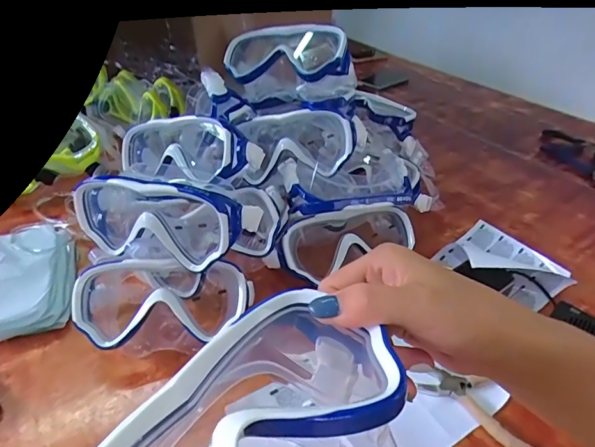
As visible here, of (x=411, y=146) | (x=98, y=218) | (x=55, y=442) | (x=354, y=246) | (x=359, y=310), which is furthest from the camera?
(x=411, y=146)

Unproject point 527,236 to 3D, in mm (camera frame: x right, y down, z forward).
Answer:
(337, 19, 604)

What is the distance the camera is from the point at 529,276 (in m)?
0.51

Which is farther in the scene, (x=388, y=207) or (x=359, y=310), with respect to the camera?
(x=388, y=207)

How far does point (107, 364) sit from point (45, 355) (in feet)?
0.21

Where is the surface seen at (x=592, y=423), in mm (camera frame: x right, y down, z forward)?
(168, 114, 235)

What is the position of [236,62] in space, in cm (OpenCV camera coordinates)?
(-8.8, -23.3, 59.6)

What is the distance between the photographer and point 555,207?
2.195 feet

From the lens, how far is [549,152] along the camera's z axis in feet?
2.73

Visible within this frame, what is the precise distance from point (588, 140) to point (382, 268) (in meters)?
0.84

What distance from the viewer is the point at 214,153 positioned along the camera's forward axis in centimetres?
53.1

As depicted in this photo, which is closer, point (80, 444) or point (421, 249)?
point (80, 444)

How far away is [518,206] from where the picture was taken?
0.67 meters

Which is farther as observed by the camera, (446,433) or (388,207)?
(388,207)

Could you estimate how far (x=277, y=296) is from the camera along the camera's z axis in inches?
8.59

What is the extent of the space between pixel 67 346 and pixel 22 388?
0.171ft

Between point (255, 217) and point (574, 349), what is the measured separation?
0.29 m

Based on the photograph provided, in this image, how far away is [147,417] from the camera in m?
0.17

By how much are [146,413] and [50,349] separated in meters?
0.33

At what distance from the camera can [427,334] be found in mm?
198

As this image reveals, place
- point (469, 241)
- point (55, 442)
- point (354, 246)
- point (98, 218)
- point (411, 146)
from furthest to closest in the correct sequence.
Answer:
1. point (411, 146)
2. point (469, 241)
3. point (354, 246)
4. point (98, 218)
5. point (55, 442)

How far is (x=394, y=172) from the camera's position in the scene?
0.55 metres

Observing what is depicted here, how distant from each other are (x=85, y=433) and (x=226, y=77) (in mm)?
445
